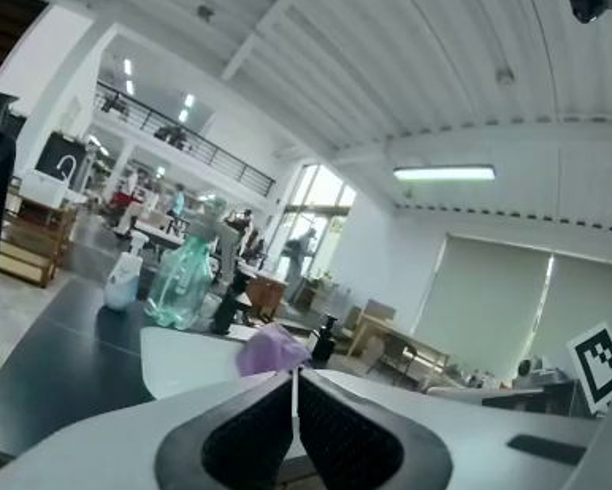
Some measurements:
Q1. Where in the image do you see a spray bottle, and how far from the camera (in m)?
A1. x=121, y=278, 0.41 m

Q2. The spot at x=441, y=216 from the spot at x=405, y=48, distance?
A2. The distance is about 3.06 m.

